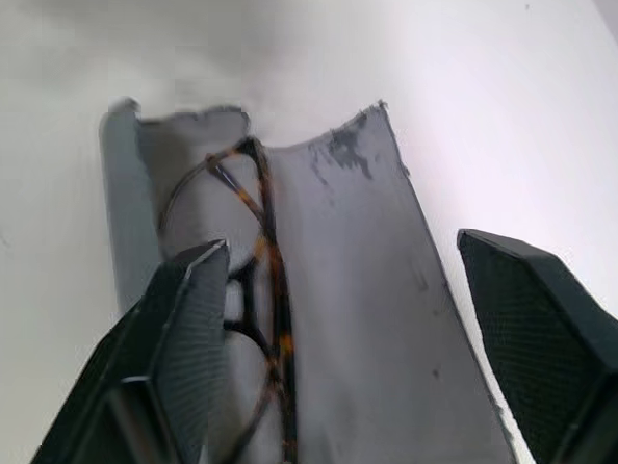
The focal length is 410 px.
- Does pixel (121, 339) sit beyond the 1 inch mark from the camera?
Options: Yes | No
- Yes
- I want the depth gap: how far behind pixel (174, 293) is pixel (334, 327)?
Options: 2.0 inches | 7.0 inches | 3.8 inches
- 3.8 inches
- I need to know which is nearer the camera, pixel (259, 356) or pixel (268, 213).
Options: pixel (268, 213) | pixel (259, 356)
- pixel (259, 356)
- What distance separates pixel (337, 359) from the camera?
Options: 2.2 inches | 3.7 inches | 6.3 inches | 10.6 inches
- 6.3 inches
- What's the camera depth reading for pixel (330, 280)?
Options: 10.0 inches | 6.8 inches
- 6.8 inches
